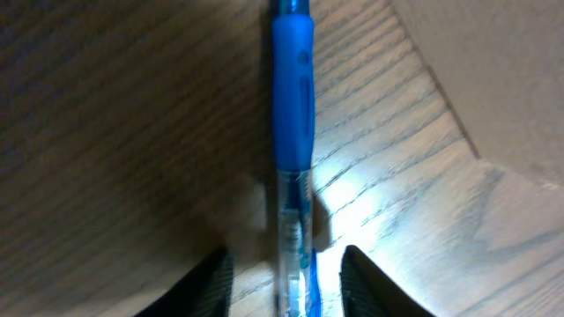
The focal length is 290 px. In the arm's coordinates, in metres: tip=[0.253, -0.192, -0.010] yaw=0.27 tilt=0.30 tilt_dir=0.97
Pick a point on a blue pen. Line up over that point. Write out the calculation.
Blue pen: at (293, 23)
Going straight down, the gripper lands at: (280, 260)
Offset right in the image ≈ 0.002 m
Offset up in the image ≈ 0.072 m
Image right, in the arm's axes = (cos(yaw), sin(yaw)) = (cos(0.27), sin(0.27)) = (0.964, 0.267)
Image up, in the arm's axes = (-sin(yaw), cos(yaw)) = (-0.267, 0.964)
Move = offset right × image right + offset up × image up = 0.002 × (0.964, 0.267) + 0.072 × (-0.267, 0.964) = (-0.017, 0.070) m
New position = tip + move = (0.253, -0.192) + (-0.017, 0.070) = (0.236, -0.122) m
Distance to move = √((-0.017)² + 0.070²) = 0.072 m
Lined up before moving (within 0.02 m)? 0.072 ≥ 0.02, so no
